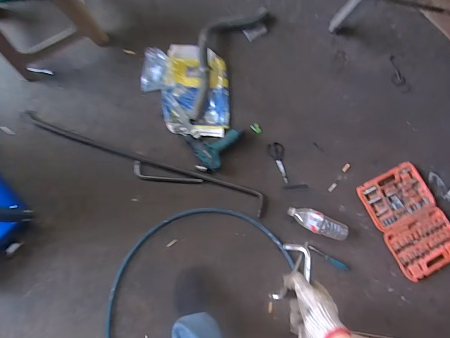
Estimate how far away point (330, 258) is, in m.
1.107
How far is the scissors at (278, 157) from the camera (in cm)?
117.1
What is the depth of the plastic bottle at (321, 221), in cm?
111.5
